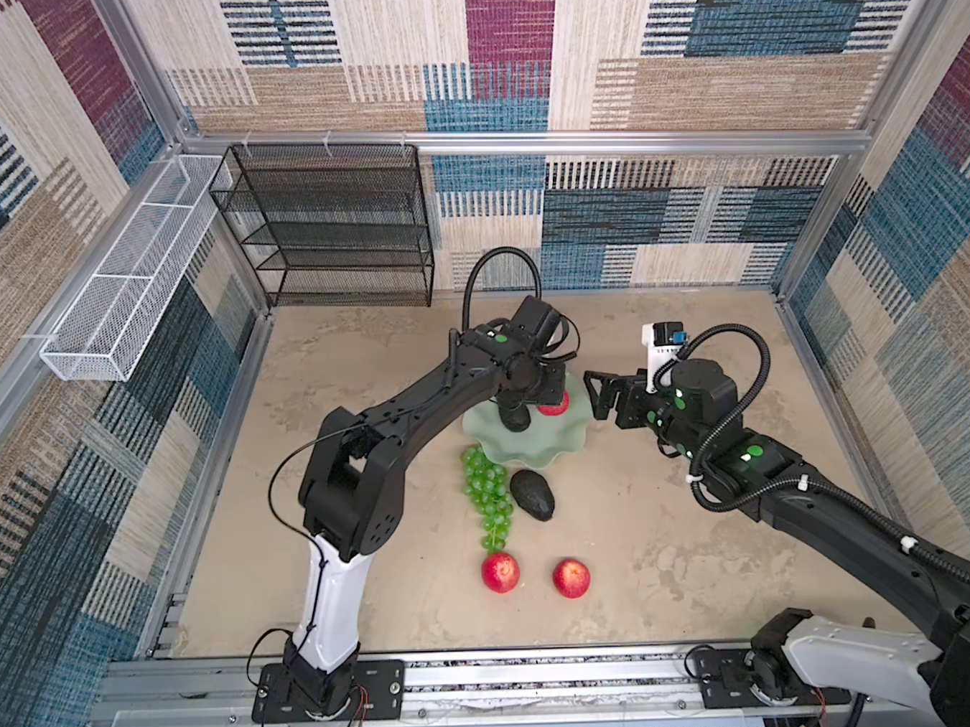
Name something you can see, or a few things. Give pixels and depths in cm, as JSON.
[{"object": "dark avocado near bowl", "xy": [530, 489], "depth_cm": 88.5}]
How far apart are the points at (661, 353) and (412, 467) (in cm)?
49.9
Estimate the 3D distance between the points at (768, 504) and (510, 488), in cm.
44.4
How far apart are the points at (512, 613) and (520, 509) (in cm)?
15.4
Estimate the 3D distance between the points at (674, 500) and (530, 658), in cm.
34.7
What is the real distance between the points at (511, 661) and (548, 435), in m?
0.364
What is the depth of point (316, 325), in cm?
118.8
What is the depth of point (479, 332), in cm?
69.1
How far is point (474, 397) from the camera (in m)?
0.639
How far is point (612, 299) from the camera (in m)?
1.240
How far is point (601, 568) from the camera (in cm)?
85.3
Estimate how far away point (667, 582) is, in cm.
83.8
